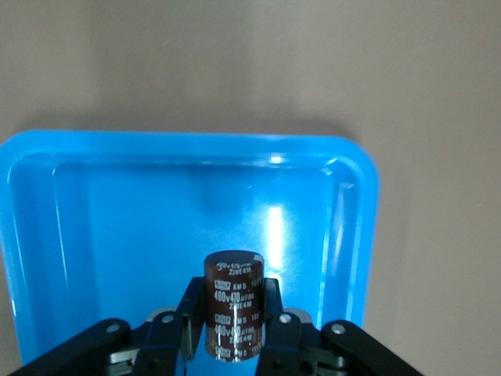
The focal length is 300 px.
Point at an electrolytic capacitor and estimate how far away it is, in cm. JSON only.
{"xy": [232, 305], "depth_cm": 13.9}
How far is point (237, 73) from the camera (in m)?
0.217
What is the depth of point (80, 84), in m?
0.215
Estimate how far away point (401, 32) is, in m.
0.213
